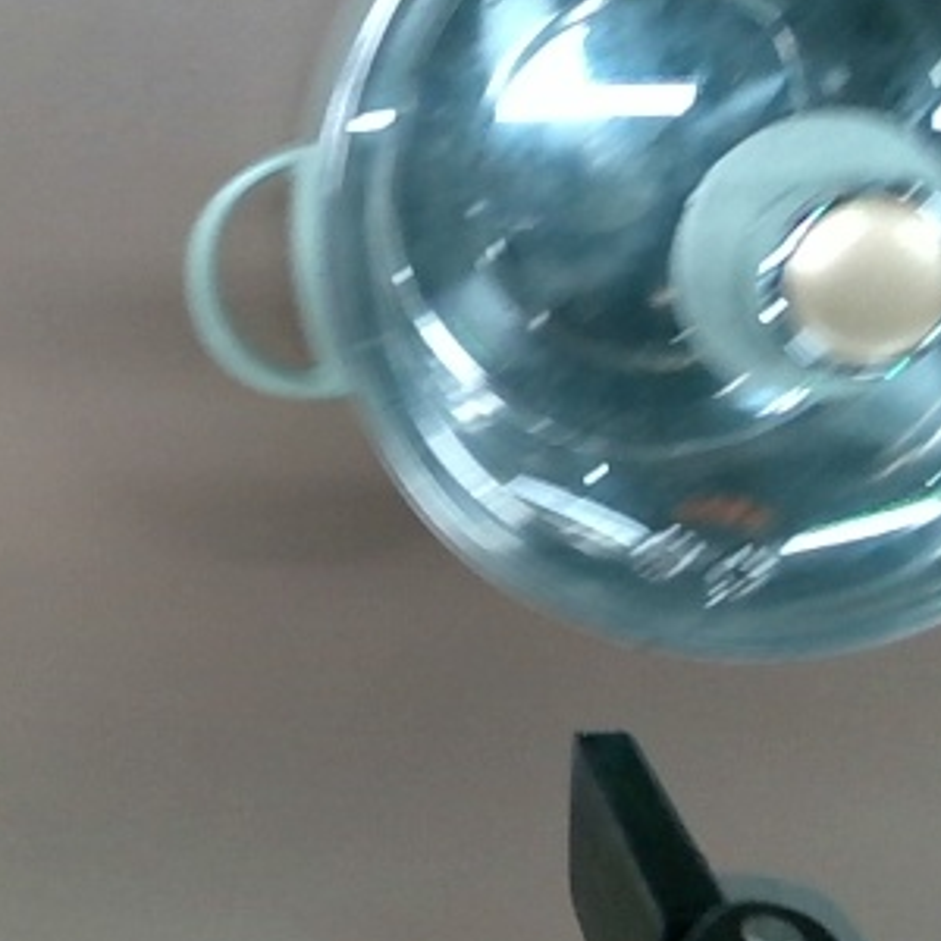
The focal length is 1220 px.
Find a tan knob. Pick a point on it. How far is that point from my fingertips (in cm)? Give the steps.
Where the fingertips would meet: pixel (215, 758), depth ≈ 16.4 cm
Tan knob: pixel (870, 271), depth ≈ 26.2 cm
Forward = object depth - fingertip depth = 26.2 - 16.4 = 9.8 cm
Right of the fingertips ≈ 13.5 cm
Down from the fingertips ≈ -6.8 cm
Distance = √(forward² + right² + down²) = √(9.8² + 13.5² + (-6.8)²) = 18.0 cm
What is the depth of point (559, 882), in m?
0.52
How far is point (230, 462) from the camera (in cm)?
47.7
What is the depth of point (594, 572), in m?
0.35
